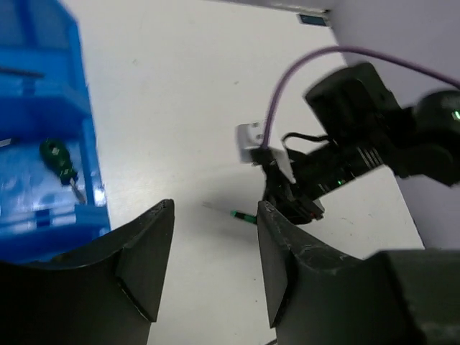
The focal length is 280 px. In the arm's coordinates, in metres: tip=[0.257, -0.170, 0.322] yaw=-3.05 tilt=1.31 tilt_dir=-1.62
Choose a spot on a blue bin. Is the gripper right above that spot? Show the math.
Blue bin: pixel (45, 223)
Going straight down, the gripper lands at: (127, 259)
Gap right in the picture ≈ -0.098 m
Gap up in the picture ≈ 0.021 m
Picture right, in the arm's axes = (cos(yaw), sin(yaw)) = (cos(-3.05), sin(-3.05)) = (-0.996, -0.091)
Picture up, in the arm's axes = (-sin(yaw), cos(yaw)) = (0.091, -0.996)
Move = gap right * picture right + gap up * picture up = -0.098 * (-0.996, -0.091) + 0.021 * (0.091, -0.996) = (0.100, -0.012) m
New position = tip + move = (0.257, -0.170) + (0.100, -0.012) = (0.357, -0.182) m
Length of the move = sqrt(0.100^2 + (-0.012)^2) = 0.101 m
Lined up (within 0.02 m)? 0.101 >= 0.02, so no
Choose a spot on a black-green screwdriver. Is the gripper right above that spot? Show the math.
Black-green screwdriver: pixel (54, 154)
Going straight down, the gripper lands at: (127, 259)
Gap right in the picture ≈ -0.117 m
Gap up in the picture ≈ 0.132 m
Picture right, in the arm's axes = (cos(yaw), sin(yaw)) = (cos(-3.05), sin(-3.05)) = (-0.996, -0.091)
Picture up, in the arm's axes = (-sin(yaw), cos(yaw)) = (0.091, -0.996)
Move = gap right * picture right + gap up * picture up = -0.117 * (-0.996, -0.091) + 0.132 * (0.091, -0.996) = (0.129, -0.121) m
New position = tip + move = (0.257, -0.170) + (0.129, -0.121) = (0.386, -0.291) m
Length of the move = sqrt(0.129^2 + (-0.121)^2) = 0.177 m
Lined up (within 0.02 m)? 0.177 >= 0.02, so no
